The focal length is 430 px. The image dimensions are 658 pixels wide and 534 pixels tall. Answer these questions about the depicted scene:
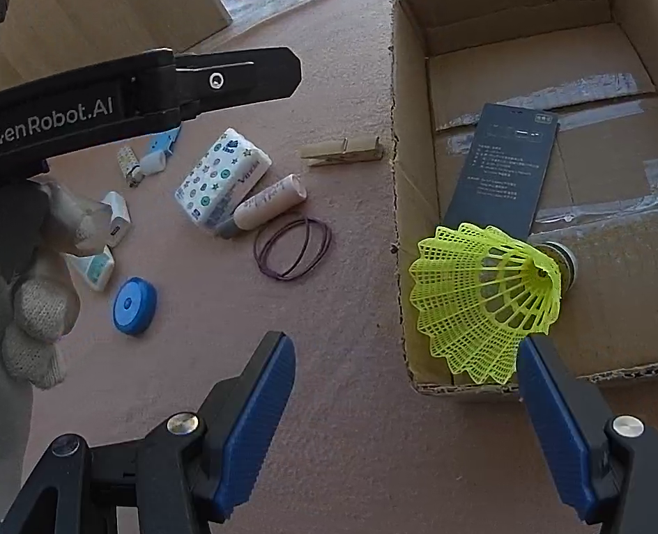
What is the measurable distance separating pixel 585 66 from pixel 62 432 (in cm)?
55.9

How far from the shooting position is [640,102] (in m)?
0.20

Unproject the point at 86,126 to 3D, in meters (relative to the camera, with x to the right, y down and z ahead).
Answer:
(-0.060, -0.031, 0.088)

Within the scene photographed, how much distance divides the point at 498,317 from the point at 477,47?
216mm

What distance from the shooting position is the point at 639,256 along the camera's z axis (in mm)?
176

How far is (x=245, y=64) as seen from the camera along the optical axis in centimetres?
12.7

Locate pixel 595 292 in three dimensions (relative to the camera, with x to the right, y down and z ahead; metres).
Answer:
(0.131, 0.015, 0.184)

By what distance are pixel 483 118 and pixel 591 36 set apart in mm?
111

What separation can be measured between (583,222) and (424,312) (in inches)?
4.20

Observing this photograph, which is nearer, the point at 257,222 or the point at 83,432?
the point at 257,222

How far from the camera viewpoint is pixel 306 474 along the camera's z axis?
0.755ft

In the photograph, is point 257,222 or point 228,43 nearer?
point 257,222

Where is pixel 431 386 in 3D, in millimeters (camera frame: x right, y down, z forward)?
(37, 45, 153)

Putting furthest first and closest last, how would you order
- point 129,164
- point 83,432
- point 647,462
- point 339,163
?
point 129,164
point 83,432
point 339,163
point 647,462

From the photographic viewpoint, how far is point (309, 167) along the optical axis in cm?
31.4

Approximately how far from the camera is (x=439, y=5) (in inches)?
9.97

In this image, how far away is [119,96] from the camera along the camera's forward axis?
0.09 meters

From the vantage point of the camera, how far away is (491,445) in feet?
0.62

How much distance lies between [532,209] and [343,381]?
0.468 ft

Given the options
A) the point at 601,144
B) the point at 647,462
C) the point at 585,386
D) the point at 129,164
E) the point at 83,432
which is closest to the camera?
the point at 647,462

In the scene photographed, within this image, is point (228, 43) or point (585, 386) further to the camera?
point (228, 43)

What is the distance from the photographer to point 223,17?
0.49 meters

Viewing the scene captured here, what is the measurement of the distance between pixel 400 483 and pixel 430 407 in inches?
1.76
